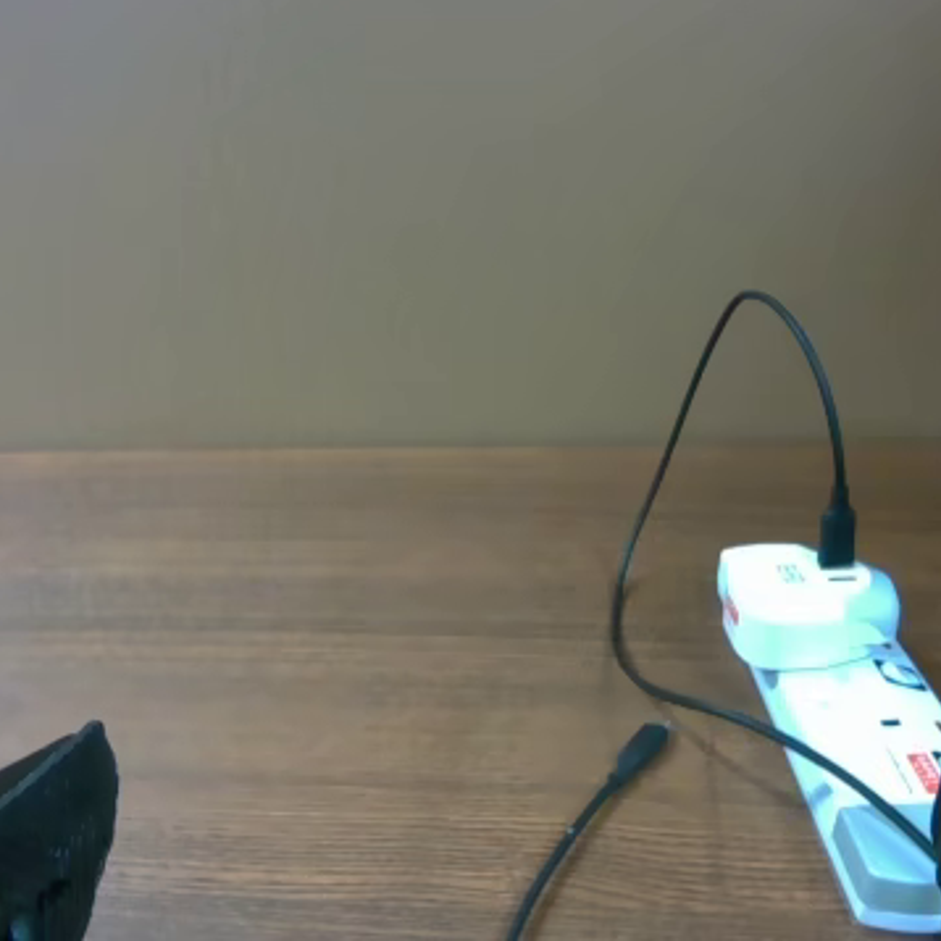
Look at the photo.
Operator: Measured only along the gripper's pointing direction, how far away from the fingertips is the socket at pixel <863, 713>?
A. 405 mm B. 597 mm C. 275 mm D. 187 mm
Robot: D. 187 mm
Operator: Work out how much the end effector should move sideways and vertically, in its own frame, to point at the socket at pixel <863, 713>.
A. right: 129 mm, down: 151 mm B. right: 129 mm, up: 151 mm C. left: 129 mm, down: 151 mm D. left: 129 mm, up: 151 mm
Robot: A. right: 129 mm, down: 151 mm
